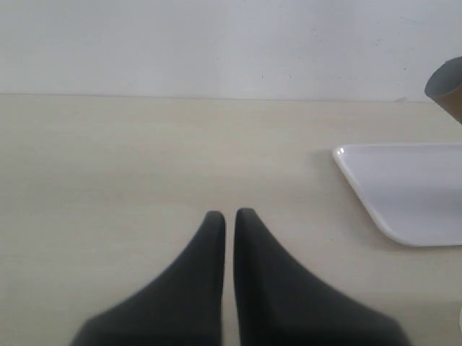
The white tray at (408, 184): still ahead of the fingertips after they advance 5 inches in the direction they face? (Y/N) Y
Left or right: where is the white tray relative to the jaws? Right
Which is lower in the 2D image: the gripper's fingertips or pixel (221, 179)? The gripper's fingertips
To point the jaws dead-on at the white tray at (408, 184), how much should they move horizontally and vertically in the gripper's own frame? 8.8 inches right, 4.7 inches down
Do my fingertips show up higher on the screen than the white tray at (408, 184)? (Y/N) N
